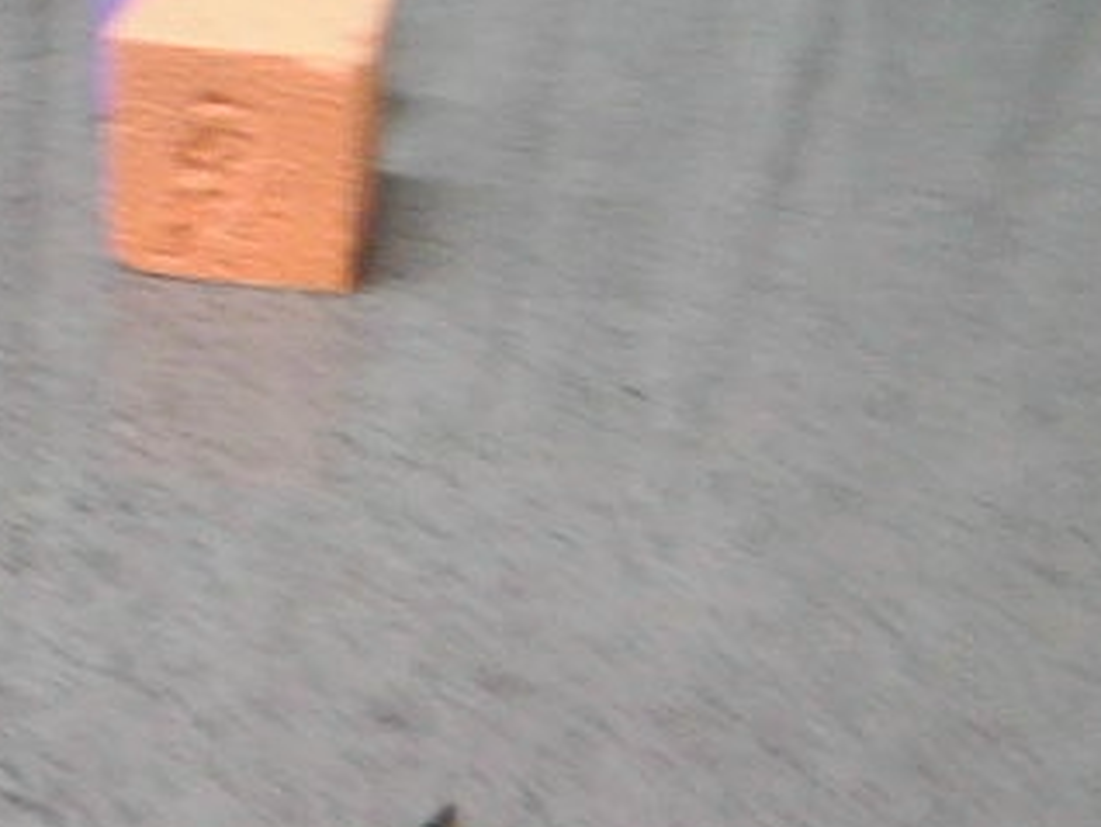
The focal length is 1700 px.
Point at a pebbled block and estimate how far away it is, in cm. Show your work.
Position in the image: (244, 64)
Edges: (115, 108), (374, 134)
Size in pixels = √((374 - 115)² + (134 - 108)²) = 260 px
Physical size ≈ 6.1 cm
Depth = focal length · physical size / size in pixels = 1700 · 6.1 / 260 = 39.9 cm
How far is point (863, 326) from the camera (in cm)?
42.3
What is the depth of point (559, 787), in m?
0.28
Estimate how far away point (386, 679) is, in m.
0.30
